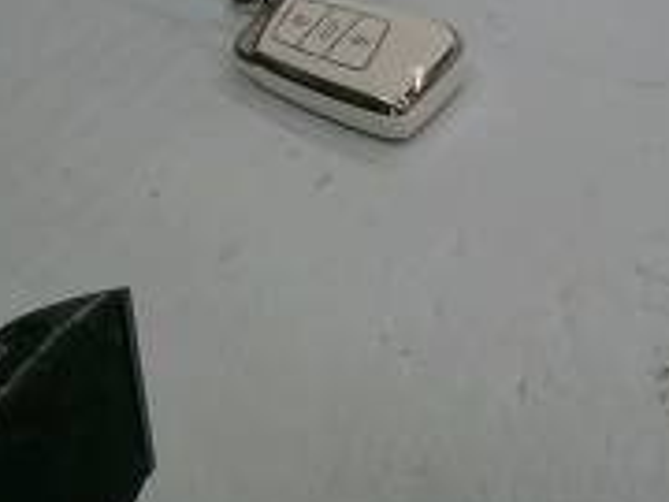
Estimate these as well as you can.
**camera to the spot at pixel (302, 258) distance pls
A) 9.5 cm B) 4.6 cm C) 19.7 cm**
C)

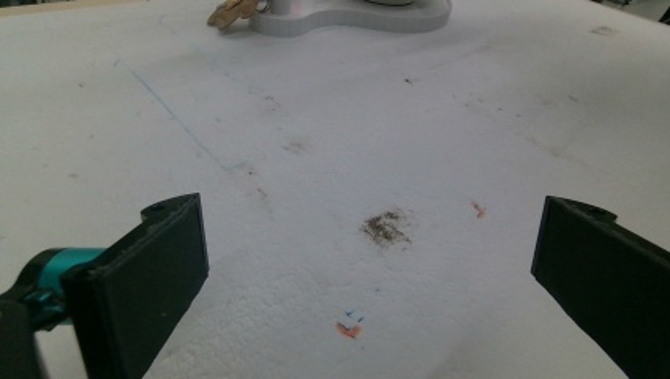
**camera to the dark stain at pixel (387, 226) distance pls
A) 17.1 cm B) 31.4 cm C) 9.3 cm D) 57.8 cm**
A)

